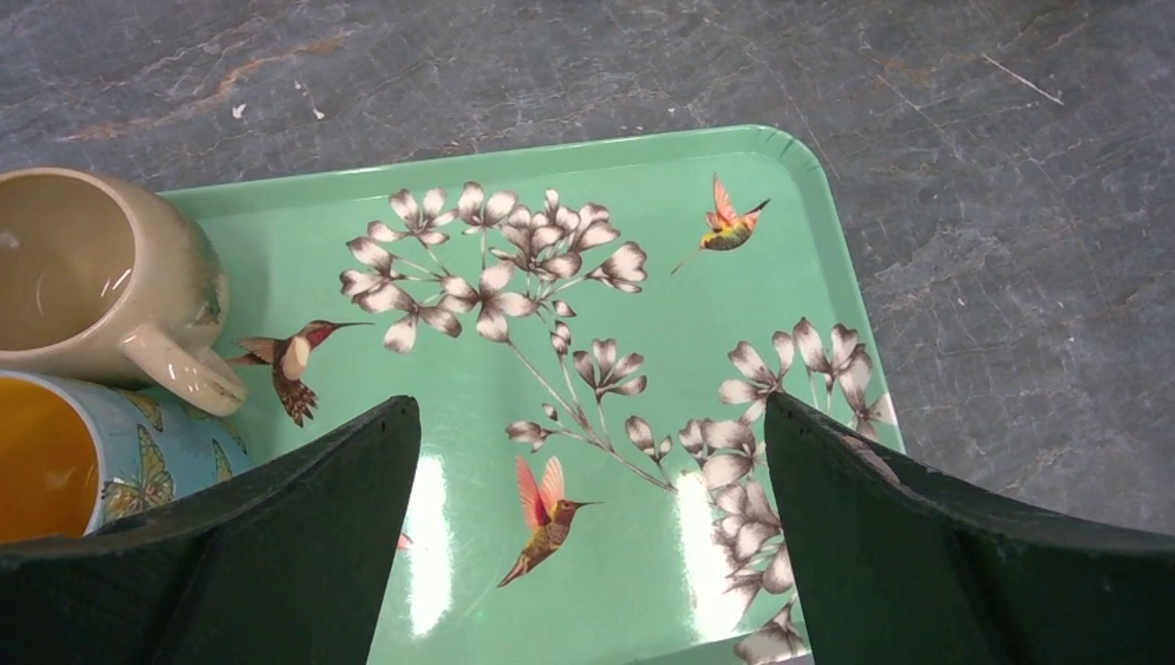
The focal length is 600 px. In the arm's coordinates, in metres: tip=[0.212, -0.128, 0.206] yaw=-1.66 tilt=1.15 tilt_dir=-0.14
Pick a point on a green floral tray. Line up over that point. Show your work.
Green floral tray: at (665, 164)
Where the gripper would land: (555, 457)
Offset right in the image ≈ 0.069 m
Offset up in the image ≈ 0.184 m
Image right, in the arm's axes = (cos(yaw), sin(yaw)) = (cos(-1.66), sin(-1.66)) = (-0.089, -0.996)
Image up, in the arm's axes = (-sin(yaw), cos(yaw)) = (0.996, -0.089)
Move = offset right * image right + offset up * image up = 0.069 * (-0.089, -0.996) + 0.184 * (0.996, -0.089) = (0.177, -0.085) m
Target = tip + move = (0.212, -0.128) + (0.177, -0.085) = (0.389, -0.213) m
Distance to move = sqrt(0.177^2 + (-0.085)^2) = 0.196 m
Lined up before moving (within 0.02 m)? 0.196 >= 0.02, so no
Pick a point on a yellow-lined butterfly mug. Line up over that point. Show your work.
Yellow-lined butterfly mug: at (49, 464)
Where the gripper would land: (555, 457)
Offset right in the image ≈ -0.234 m
Offset up in the image ≈ -0.006 m
Image right, in the arm's axes = (cos(yaw), sin(yaw)) = (cos(-1.66), sin(-1.66)) = (-0.089, -0.996)
Image up, in the arm's axes = (-sin(yaw), cos(yaw)) = (0.996, -0.089)
Move = offset right * image right + offset up * image up = -0.234 * (-0.089, -0.996) + (-0.006) * (0.996, -0.089) = (0.015, 0.234) m
Target = tip + move = (0.212, -0.128) + (0.015, 0.234) = (0.227, 0.106) m
Distance to move = sqrt(0.015^2 + 0.234^2) = 0.234 m
Lined up before moving (within 0.02 m)? 0.234 >= 0.02, so no
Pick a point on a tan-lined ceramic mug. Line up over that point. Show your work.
Tan-lined ceramic mug: at (69, 272)
Where the gripper would land: (555, 457)
Offset right in the image ≈ -0.251 m
Offset up in the image ≈ 0.091 m
Image right, in the arm's axes = (cos(yaw), sin(yaw)) = (cos(-1.66), sin(-1.66)) = (-0.089, -0.996)
Image up, in the arm's axes = (-sin(yaw), cos(yaw)) = (0.996, -0.089)
Move = offset right * image right + offset up * image up = -0.251 * (-0.089, -0.996) + 0.091 * (0.996, -0.089) = (0.113, 0.242) m
Target = tip + move = (0.212, -0.128) + (0.113, 0.242) = (0.325, 0.114) m
Distance to move = sqrt(0.113^2 + 0.242^2) = 0.267 m
Lined up before moving (within 0.02 m)? 0.267 >= 0.02, so no
